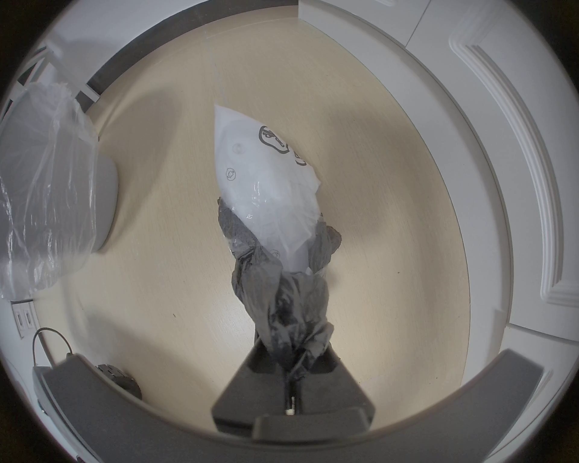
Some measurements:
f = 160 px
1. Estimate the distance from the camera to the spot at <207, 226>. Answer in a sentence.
Seen from the camera, the spot at <207, 226> lies at a depth of 167 mm.
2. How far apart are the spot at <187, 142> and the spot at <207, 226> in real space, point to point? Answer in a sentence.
The real-world distance between the spot at <187, 142> and the spot at <207, 226> is approximately 129 mm.
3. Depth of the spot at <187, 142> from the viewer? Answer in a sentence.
From the viewpoint of this photo, the spot at <187, 142> is 175 mm away.
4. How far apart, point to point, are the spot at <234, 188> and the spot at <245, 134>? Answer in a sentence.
The spot at <234, 188> and the spot at <245, 134> are 37 mm apart.
